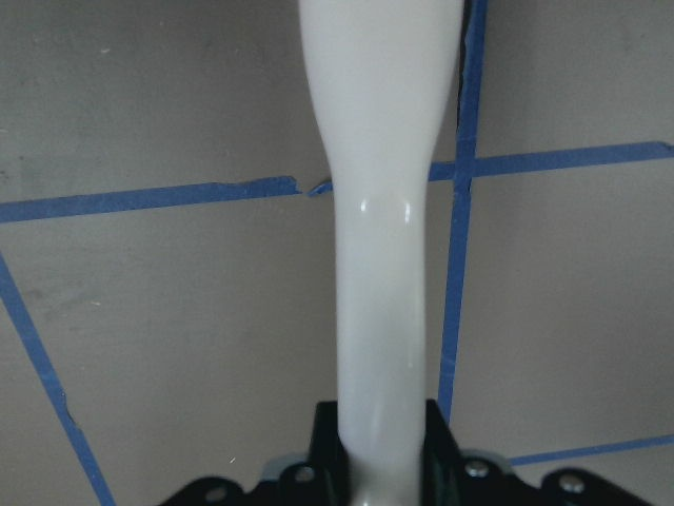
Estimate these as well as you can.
How much farther the point at x=474, y=384 is than the point at x=198, y=93 from the camera: 10.9cm.
For the point at x=137, y=80 versus the point at x=92, y=420, closer to the camera is the point at x=137, y=80.
Looking through the camera, the point at x=358, y=374 is about 12.6cm away.
The camera sees the point at x=362, y=334 at a depth of 12.5cm.
The point at x=606, y=167 sits 24.8cm from the camera.
The distance from the point at x=137, y=80 to the point at x=474, y=384 is 26.1cm.
The actual distance between the point at x=198, y=93 and the point at x=358, y=374 is close to 14.7cm.
